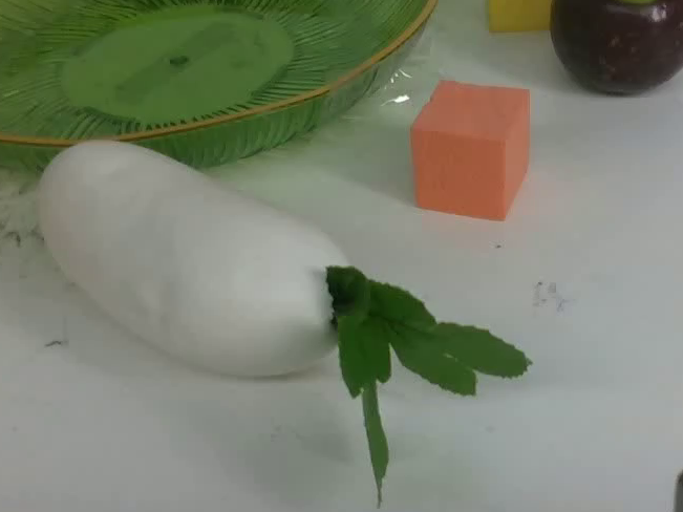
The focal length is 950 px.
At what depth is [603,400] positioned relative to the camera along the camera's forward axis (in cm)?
27.4

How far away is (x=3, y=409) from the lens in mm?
304

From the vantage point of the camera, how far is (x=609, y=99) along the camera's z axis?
39.6cm

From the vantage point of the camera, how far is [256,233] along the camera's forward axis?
0.273m

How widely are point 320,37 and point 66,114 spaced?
0.120 meters

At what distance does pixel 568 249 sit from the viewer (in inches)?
12.88

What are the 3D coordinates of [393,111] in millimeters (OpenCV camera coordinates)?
(22, -61, 408)

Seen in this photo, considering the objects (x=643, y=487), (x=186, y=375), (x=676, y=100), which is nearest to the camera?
(x=643, y=487)

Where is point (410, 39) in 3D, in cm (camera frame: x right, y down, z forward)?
(2.8, -8.5, 38.0)

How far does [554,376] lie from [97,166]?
0.509 feet

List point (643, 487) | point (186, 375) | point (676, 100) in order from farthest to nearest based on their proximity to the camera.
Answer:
point (676, 100), point (186, 375), point (643, 487)

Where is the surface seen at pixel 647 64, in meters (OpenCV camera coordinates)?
(0.122, -0.077, 0.376)

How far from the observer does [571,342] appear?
0.293 m

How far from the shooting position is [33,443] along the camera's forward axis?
0.292m

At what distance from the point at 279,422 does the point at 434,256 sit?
3.39 inches

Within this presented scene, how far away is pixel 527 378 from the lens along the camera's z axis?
0.285 meters

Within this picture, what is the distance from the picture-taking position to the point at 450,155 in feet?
1.102

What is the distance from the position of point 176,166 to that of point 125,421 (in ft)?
0.265

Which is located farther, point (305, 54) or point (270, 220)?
point (305, 54)

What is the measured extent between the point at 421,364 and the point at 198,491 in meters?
0.072

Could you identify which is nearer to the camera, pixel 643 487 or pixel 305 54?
pixel 643 487

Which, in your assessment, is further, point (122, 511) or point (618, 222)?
point (618, 222)

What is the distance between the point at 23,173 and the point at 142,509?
18.3 cm
